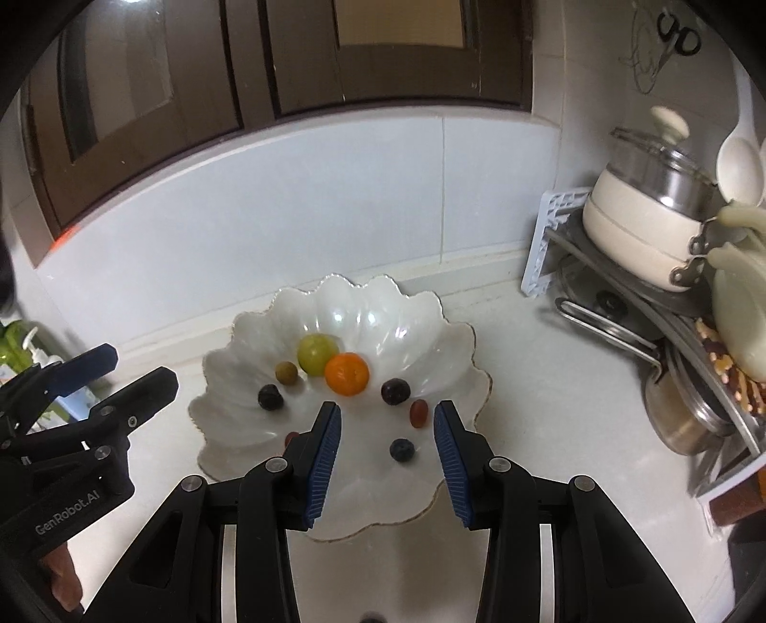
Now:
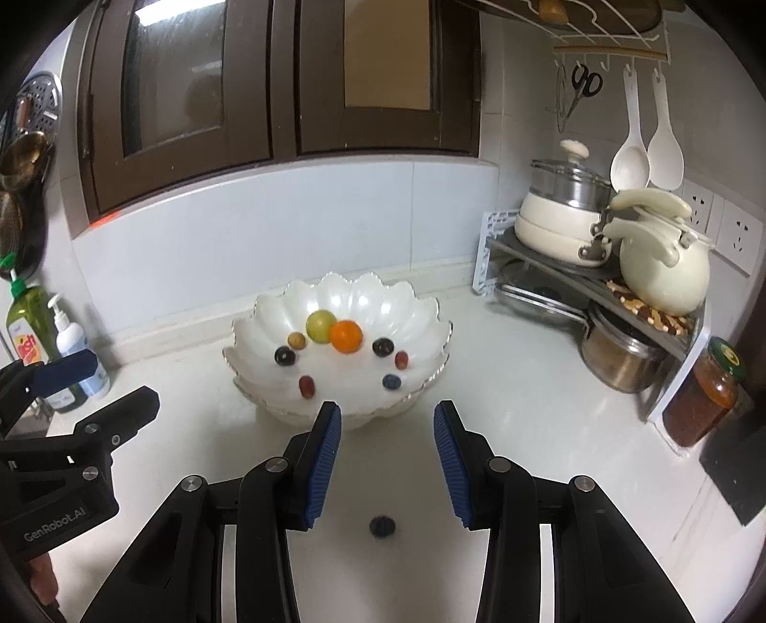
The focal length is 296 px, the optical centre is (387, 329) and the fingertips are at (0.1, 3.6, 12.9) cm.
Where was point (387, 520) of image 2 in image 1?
[377, 619]
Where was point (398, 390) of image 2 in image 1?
[410, 461]
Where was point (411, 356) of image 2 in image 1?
[431, 408]
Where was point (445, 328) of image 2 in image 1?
[483, 379]
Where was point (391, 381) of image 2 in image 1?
[400, 452]
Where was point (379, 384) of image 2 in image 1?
[386, 450]
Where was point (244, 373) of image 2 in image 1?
[217, 431]
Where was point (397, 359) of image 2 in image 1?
[413, 411]
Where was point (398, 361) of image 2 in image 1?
[414, 415]
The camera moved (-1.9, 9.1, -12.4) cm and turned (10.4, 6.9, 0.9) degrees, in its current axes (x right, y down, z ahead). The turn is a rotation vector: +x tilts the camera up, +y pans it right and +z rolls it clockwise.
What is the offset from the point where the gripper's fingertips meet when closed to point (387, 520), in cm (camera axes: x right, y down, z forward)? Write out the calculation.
Same point in image 1: (377, 619)
Lens distortion: too large to triangulate
Depth: about 22.2 cm
Right of the camera: about 0.0 cm
Down from the camera: about 16.8 cm
From the fingertips = (right, down, depth) - fingertips = (0.0, 16.8, 22.2) - (0.1, 3.6, 12.9) = (-0.1, 13.2, 9.3) cm
Between the fingers? no
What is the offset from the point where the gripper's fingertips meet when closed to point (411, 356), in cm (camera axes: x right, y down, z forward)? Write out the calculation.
Same point in image 1: (431, 408)
Lens distortion: small
Corrected for the turn = (431, 408) rotated by (-10.4, -6.9, -0.9) degrees = (398, 467)
Disparity in y = 467 - 356 = 111 px
Pixels from centre = 467 - 329 = 138 px
Depth = (focal length * move down - pixels from centre * move ahead) / disparity = (296 * 9.1 - 138 * (-12.4)) / 111 = (2693.6 - (-1711.2)) / 111 = 4404.8 / 111 = 39.7 cm
Right of the camera = (x - centre x) * depth / focal length = (411 - 387) * 39.7 / 296 = 3.2 cm
Down from the camera = (y - centre y) * depth / focal length = (356 - 329) * 39.7 / 296 = 3.6 cm
From the fingertips = (right, down, depth) - fingertips = (3.2, 3.6, 39.7) - (0.1, 3.6, 12.9) = (3.1, 0.0, 26.8) cm
Between the fingers? no
